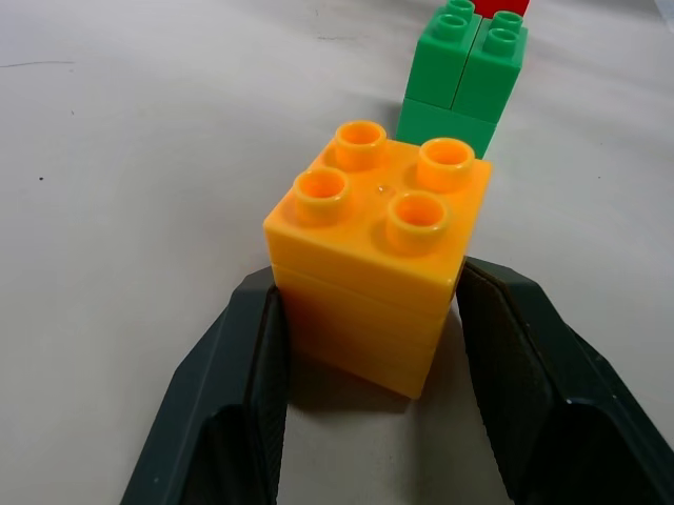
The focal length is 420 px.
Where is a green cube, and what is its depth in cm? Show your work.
Position in the image: (422, 121)
Edges: (399, 118), (489, 143)
Apparent size = √((489 - 399)² + (143 - 118)²) = 93 px
Physical size ≈ 3.1 cm
Distance = focal length · physical size / apparent size = 420 · 3.1 / 93 = 14.0 cm
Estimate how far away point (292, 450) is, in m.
0.081
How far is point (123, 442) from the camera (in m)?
0.082
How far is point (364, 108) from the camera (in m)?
0.170
